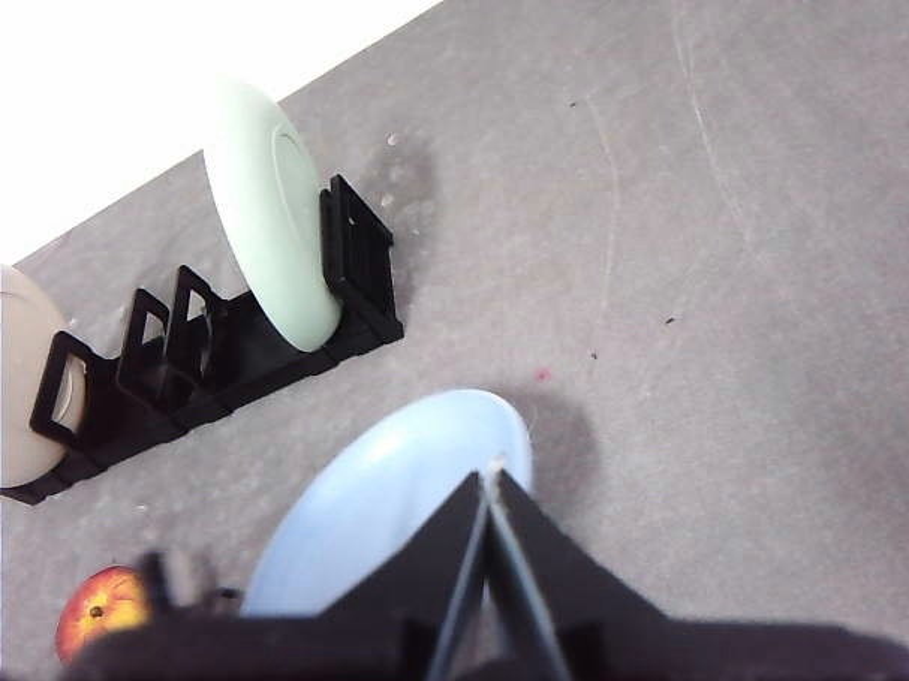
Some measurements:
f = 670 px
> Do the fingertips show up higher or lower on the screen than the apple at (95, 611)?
higher
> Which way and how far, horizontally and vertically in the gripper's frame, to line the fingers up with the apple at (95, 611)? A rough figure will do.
left by 10 inches / down by 9 inches
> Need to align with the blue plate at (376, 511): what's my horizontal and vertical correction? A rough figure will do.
left by 3 inches / down by 6 inches
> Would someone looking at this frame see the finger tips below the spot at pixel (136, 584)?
no
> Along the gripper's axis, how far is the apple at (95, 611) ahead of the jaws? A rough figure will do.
9 inches
